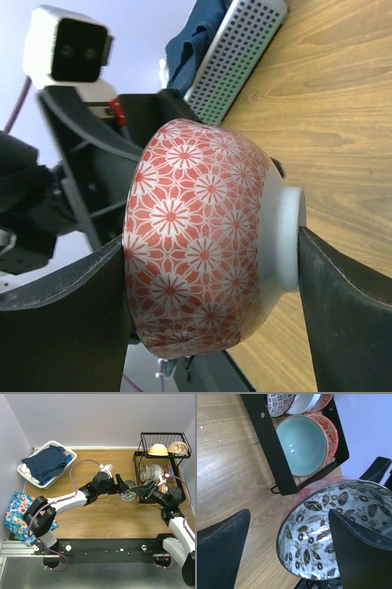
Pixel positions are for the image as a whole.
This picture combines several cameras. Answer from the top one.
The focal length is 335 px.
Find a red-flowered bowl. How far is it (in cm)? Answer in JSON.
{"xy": [201, 268], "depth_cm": 11.3}
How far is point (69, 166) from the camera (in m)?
0.183
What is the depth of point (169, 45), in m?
0.758
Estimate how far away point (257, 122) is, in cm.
57.0
